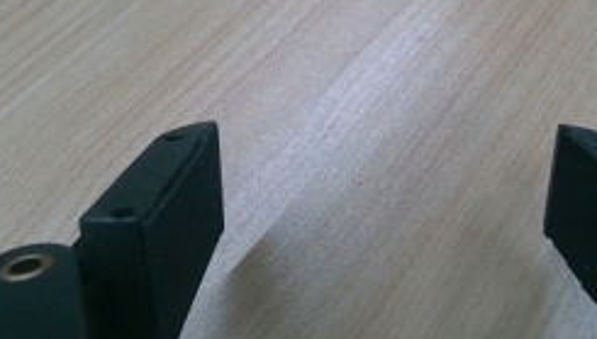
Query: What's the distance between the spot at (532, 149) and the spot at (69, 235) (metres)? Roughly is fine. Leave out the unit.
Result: 0.11
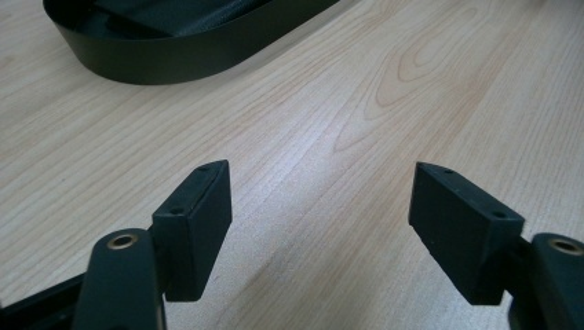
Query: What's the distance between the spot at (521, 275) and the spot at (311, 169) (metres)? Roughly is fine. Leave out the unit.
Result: 0.10
